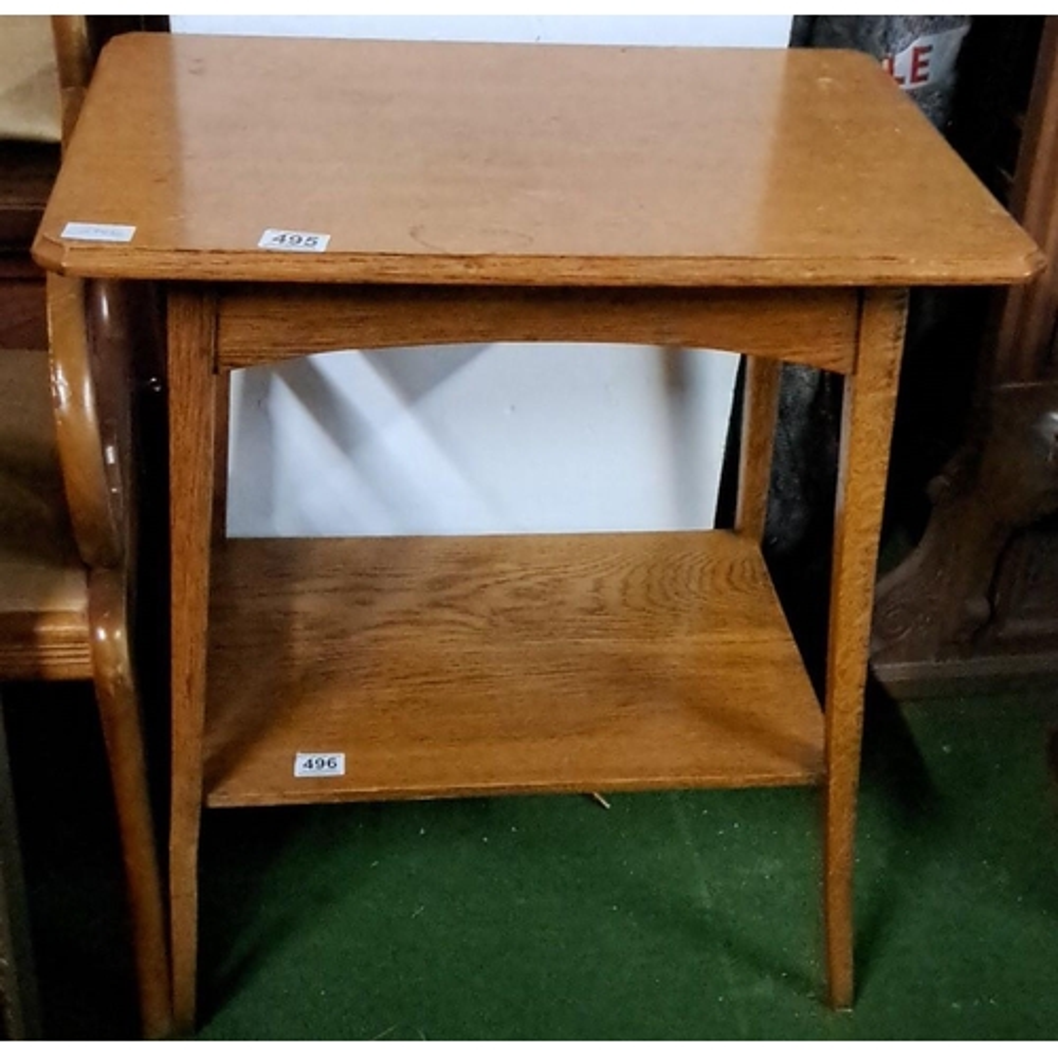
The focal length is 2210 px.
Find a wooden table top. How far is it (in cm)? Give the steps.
Position in the image: (517, 170)
Edges: (77, 153), (982, 187)
Apparent size = sqrt((982 - 77)^2 + (187 - 153)^2) = 906 px
True size: about 60.7 cm
Distance from the camera = focal length * true size / apparent size = 2210 * 60.7 / 906 = 148.1 cm
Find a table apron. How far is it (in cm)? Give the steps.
Position in the image: (534, 316)
Edges: (223, 316), (858, 322)
Apparent size = sqrt((858 - 223)^2 + (322 - 316)^2) = 635 px
True size: about 41.2 cm
Distance from the camera = focal length * true size / apparent size = 2210 * 41.2 / 635 = 143.4 cm
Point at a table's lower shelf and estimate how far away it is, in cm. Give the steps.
Position in the image: (502, 667)
Edges: (210, 667), (803, 671)
Apparent size = sqrt((803 - 210)^2 + (671 - 667)^2) = 593 px
True size: about 47.7 cm
Distance from the camera = focal length * true size / apparent size = 2210 * 47.7 / 593 = 177.8 cm
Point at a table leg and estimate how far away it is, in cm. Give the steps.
Position in the image: (189, 606)
Edges: (183, 1031), (189, 288)
Apparent size = sqrt((189 - 183)^2 + (1031 - 288)^2) = 743 px
True size: about 50.5 cm
Distance from the camera = focal length * true size / apparent size = 2210 * 50.5 / 743 = 150.2 cm
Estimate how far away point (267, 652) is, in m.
1.788
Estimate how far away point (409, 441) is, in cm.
191.1
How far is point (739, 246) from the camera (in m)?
1.391
